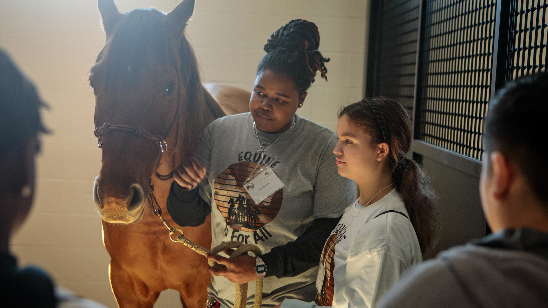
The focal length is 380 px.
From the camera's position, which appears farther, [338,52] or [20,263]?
[338,52]

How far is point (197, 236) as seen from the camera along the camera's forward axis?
144cm

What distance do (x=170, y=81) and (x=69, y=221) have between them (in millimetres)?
1927

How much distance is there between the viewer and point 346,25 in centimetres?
264

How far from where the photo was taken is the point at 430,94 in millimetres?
1733

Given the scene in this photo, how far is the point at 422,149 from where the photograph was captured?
1.73m

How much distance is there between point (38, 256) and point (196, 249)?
2.10 metres

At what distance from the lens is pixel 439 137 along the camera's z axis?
160cm

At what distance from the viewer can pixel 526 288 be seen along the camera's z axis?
0.37 meters

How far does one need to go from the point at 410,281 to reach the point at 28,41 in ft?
9.36

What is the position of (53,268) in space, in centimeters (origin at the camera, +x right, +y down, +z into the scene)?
(-150, 78, 268)

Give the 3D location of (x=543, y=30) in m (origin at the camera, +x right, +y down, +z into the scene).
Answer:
(0.68, -0.31, 0.95)

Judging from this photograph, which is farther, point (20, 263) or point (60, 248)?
point (60, 248)

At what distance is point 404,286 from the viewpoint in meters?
0.45

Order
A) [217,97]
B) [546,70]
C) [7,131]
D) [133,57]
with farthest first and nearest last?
[217,97]
[133,57]
[546,70]
[7,131]

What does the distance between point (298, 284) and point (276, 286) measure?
0.07 meters

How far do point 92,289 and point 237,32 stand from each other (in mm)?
2025

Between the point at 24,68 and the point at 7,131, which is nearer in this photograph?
the point at 7,131

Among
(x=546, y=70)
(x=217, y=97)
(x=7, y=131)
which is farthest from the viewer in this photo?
(x=217, y=97)

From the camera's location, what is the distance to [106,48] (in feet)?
3.78

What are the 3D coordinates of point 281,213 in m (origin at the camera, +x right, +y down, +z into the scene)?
(0.02, 0.18, 1.18)

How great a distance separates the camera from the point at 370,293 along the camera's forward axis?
2.67 feet

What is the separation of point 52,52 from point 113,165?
1937 mm
